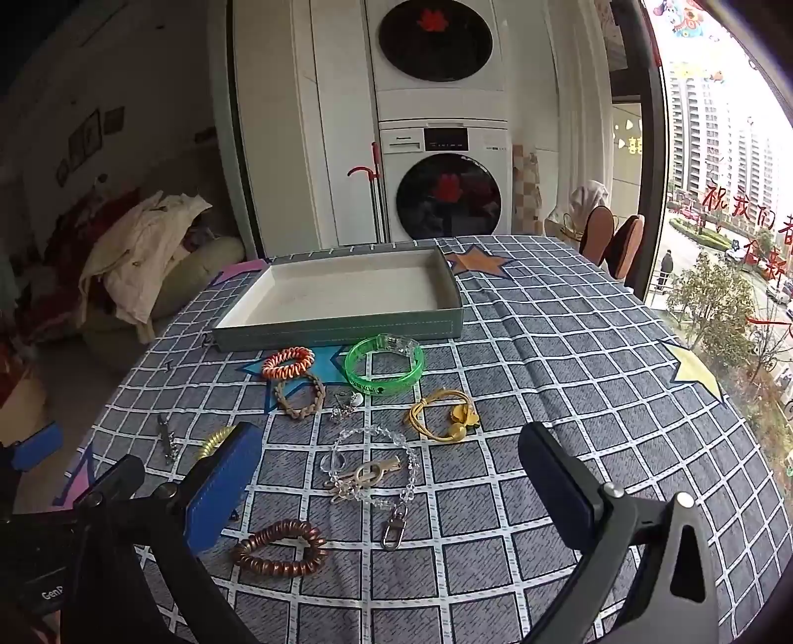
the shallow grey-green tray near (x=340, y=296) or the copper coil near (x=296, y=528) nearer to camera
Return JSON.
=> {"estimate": "copper coil"}
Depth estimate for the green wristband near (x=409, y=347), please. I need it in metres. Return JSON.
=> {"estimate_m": 0.299}
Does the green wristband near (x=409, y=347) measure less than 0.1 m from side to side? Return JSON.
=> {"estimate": true}
